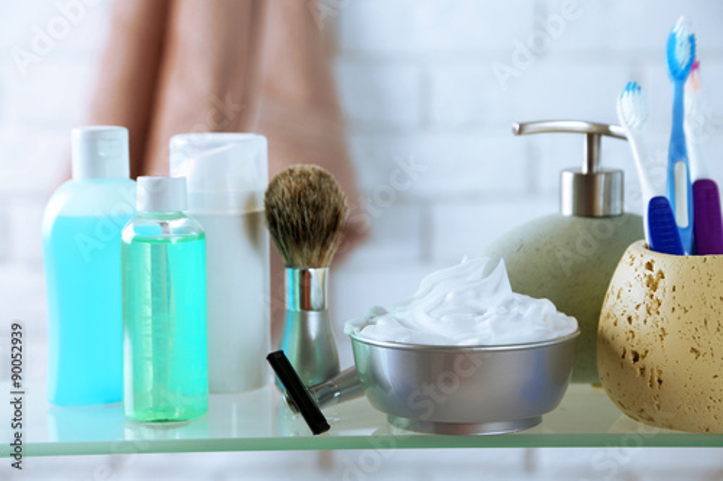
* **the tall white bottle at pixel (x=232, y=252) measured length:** 14.4 centimeters
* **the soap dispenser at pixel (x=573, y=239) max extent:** 14.4 centimeters
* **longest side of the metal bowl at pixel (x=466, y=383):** 10.2 centimeters
